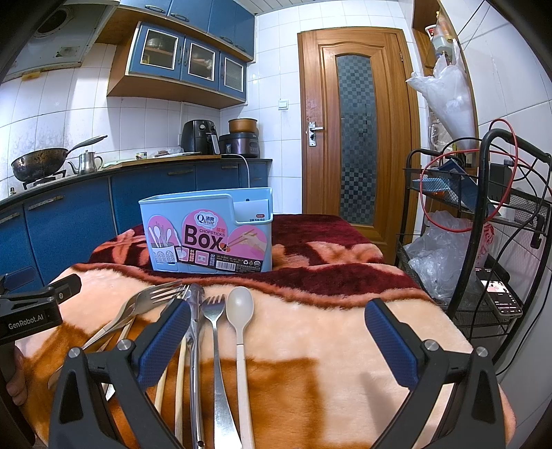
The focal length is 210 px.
Operator: What's the depth to pixel column 286, row 240, in centimeters? Reply in plain English.
Robot: Its depth is about 39.0 cm.
Operator: Can you tell if pixel column 155, row 146 is closer to the camera than pixel column 197, row 189? (Y/N)
Robot: N.
Operator: Between pixel column 286, row 240 and pixel column 155, row 146, how far is it, in centimeters? Reply in plain English.
Robot: 132.9 cm
Operator: Say the depth of pixel column 417, row 299. Use centimeters. Reply in plain English.
Robot: Somewhere near 19.4 cm.
Operator: Which is further into the scene, pixel column 421, row 132 or pixel column 408, row 347? Reply in plain English.
Robot: The farther one is pixel column 421, row 132.
Operator: How far does pixel column 305, row 290 lie from the point of view of this shot, in centimeters? Reply in plain English.
Robot: Somewhere near 23.3 cm.
